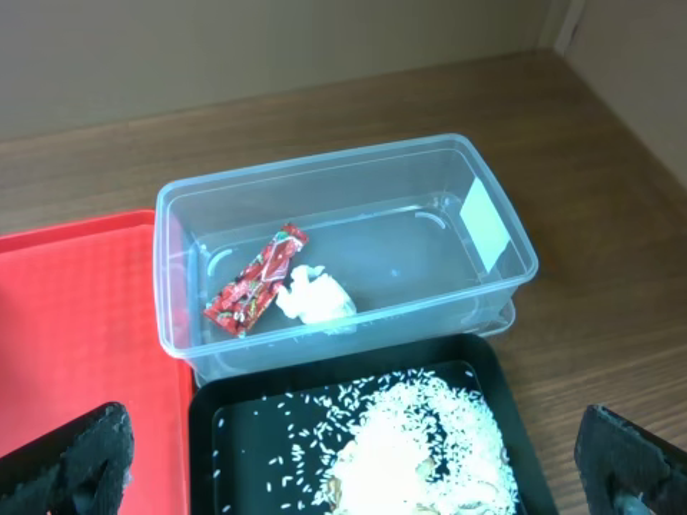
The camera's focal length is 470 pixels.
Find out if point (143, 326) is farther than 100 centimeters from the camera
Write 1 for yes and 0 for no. 0
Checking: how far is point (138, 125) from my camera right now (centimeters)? Roughly 64.8 centimeters
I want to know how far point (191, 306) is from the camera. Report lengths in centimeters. Roughly 44.4 centimeters
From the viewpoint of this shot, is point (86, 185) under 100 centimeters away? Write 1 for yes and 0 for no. 1
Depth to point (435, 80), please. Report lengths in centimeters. Roughly 69.4 centimeters
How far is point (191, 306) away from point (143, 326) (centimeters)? Roughly 6.5 centimeters
